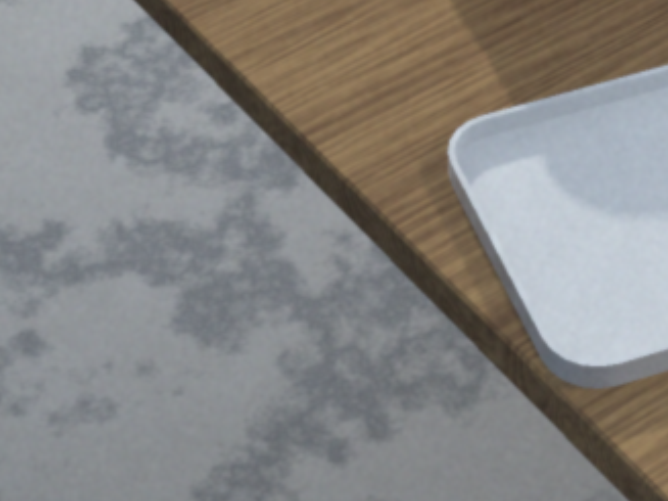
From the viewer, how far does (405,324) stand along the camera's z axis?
1.92m

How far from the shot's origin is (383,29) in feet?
3.80

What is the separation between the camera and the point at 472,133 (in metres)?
1.08

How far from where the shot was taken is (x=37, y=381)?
190.4 cm

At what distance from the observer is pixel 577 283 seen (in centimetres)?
101.6

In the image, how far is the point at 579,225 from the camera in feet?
3.42

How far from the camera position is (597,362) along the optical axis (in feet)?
3.17

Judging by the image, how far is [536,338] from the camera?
0.99m

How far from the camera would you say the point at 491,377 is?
6.144 feet
